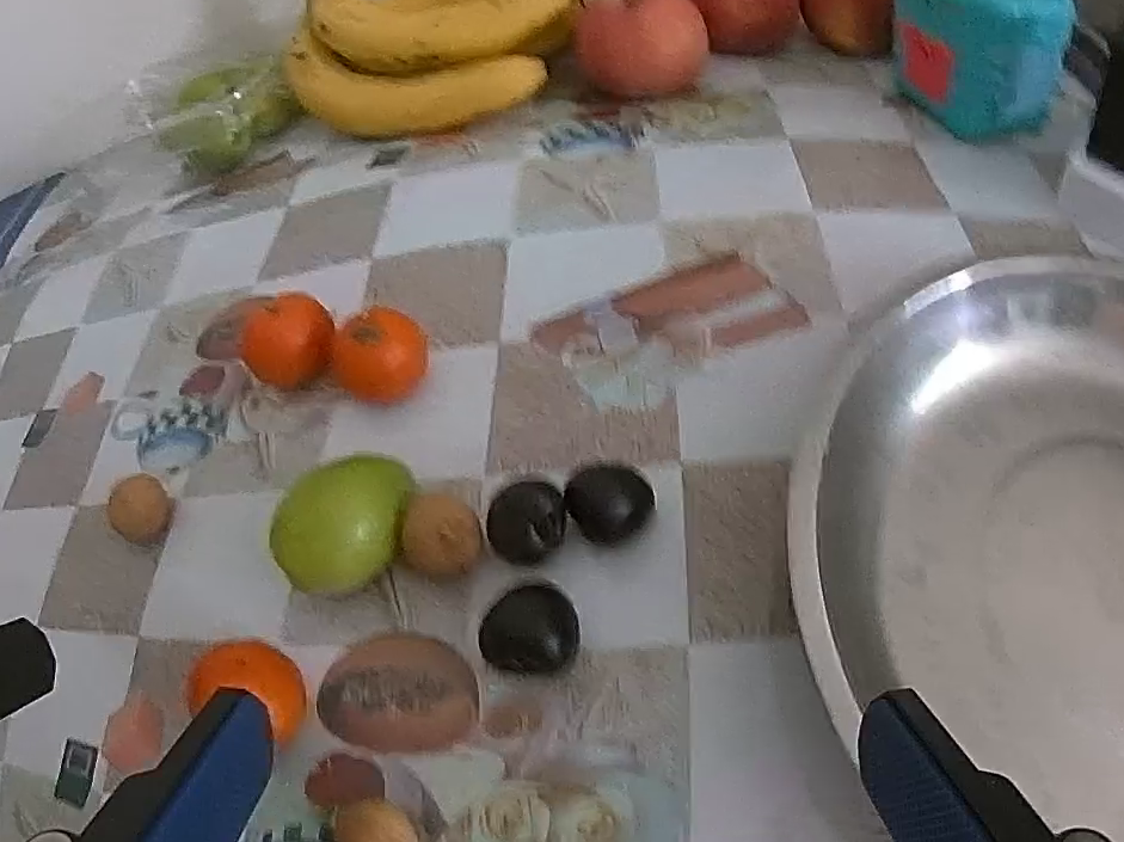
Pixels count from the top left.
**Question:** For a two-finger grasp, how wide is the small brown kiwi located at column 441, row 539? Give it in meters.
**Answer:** Somewhere near 0.025 meters.

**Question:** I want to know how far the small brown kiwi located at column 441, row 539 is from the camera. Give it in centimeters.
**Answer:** I'd estimate 21.5 centimeters.

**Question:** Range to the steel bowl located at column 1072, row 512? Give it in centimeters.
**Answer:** 19.9 centimeters from the camera.

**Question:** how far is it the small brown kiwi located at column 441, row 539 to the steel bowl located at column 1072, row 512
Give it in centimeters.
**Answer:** roughly 20.5 centimeters

